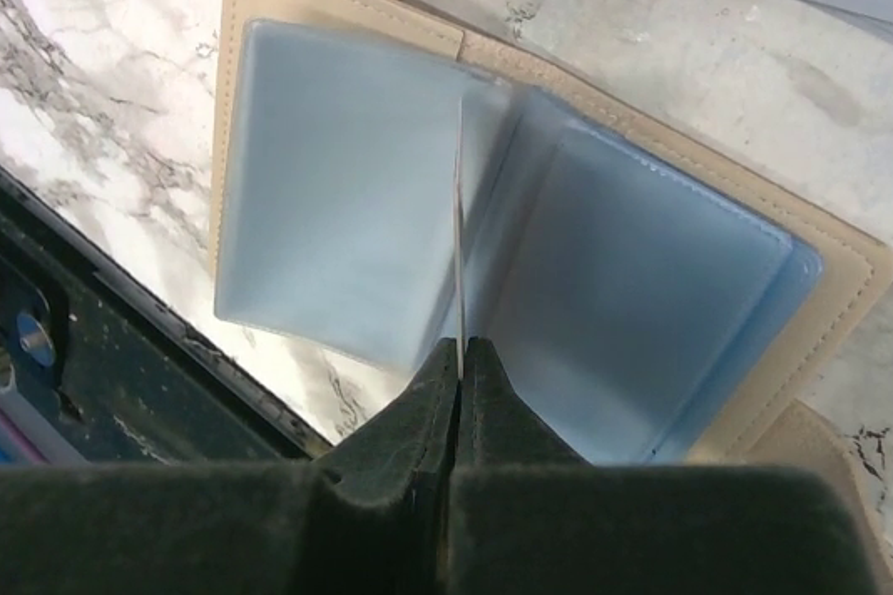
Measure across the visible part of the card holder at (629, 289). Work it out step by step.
True span ≈ 12.9 cm
Opposite edges: (233, 146), (763, 351)
Apparent span = √((763 − 233)² + (351 − 146)²) = 568 px
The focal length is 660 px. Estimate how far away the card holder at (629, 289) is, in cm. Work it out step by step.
Depth = focal length × true span / apparent span = 660 × 12.9 / 568 = 15.0 cm
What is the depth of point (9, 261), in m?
0.317
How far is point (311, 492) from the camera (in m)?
0.037
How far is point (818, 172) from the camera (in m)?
0.127
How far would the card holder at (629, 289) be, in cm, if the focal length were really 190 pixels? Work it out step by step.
Depth = focal length × true span / apparent span = 190 × 12.9 / 568 = 4.3 cm
